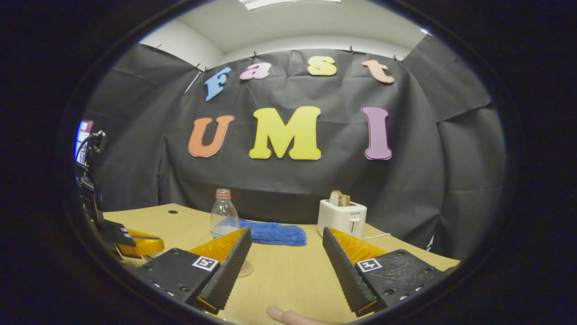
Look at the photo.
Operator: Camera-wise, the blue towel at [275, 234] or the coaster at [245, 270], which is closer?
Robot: coaster
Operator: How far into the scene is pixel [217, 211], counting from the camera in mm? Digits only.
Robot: 248
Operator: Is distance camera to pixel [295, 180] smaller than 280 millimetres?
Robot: No
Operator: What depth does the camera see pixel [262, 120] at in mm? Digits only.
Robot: 737
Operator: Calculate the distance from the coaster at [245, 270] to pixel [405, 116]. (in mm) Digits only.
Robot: 984
